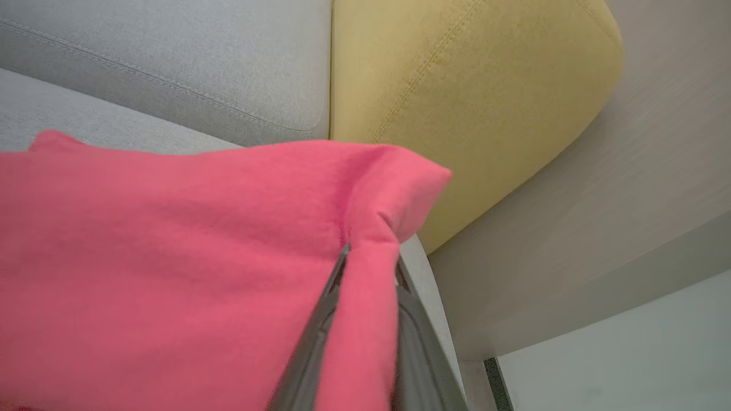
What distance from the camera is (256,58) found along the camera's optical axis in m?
0.458

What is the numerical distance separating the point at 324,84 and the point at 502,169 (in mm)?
385

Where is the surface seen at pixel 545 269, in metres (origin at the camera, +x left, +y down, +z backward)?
(-0.295, 0.067, -0.456)

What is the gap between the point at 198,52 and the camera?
388 mm

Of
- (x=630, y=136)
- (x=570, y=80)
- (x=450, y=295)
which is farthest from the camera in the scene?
(x=450, y=295)

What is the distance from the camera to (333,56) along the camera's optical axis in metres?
0.697

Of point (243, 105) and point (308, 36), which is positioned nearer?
point (243, 105)

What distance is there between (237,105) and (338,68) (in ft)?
0.989

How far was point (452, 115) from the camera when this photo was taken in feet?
1.205

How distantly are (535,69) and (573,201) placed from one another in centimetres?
22.2

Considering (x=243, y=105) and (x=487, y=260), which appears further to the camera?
(x=487, y=260)

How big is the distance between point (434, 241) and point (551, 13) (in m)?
0.397

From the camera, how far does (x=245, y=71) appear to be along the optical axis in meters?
0.424

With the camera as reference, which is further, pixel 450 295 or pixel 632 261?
pixel 450 295

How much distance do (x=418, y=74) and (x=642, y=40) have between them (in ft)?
1.216

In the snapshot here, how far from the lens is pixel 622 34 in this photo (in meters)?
0.427

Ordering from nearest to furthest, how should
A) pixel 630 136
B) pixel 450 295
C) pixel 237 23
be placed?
1. pixel 630 136
2. pixel 237 23
3. pixel 450 295

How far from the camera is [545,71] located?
1.095 ft

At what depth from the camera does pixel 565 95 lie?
1.181ft

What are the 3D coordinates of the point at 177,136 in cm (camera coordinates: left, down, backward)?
(19.4, -9.4, -28.6)

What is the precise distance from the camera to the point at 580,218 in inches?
16.84

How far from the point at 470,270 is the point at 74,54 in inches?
26.75

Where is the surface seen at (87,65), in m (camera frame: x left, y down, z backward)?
(0.329, -0.193, -0.313)
